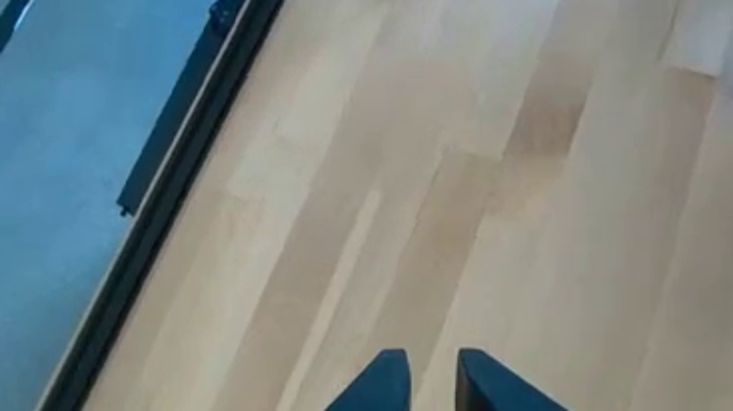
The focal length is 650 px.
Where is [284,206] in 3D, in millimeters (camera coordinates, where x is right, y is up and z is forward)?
(-67, -2, 536)

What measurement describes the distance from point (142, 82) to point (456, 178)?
1.33m

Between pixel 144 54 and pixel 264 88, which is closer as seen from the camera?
pixel 264 88

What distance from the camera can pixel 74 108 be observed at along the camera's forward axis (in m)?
1.66

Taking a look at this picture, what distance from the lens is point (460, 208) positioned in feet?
1.69

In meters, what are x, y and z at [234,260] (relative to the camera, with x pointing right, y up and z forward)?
(-0.106, -0.045, 0.522)

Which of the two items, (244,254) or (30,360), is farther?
(30,360)

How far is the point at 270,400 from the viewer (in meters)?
0.47

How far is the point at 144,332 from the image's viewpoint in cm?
50.6

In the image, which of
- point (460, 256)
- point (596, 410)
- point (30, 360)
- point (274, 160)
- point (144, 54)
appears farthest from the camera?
point (144, 54)

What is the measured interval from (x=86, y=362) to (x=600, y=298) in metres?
0.39

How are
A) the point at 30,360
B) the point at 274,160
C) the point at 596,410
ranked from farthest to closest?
the point at 30,360, the point at 274,160, the point at 596,410

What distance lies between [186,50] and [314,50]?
118.5 cm

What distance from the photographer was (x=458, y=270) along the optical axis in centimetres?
49.3

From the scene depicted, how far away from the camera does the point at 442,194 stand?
0.52 m

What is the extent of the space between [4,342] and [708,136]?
144.5cm

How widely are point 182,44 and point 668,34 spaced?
1.37 meters

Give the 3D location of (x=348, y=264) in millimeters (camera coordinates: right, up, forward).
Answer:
(-14, -47, 507)

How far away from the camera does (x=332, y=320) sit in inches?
19.29

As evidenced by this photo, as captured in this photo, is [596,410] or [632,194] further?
[632,194]

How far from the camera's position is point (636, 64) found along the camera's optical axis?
1.788 ft

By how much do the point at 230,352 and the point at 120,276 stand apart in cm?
11.0

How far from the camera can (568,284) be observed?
0.48 metres
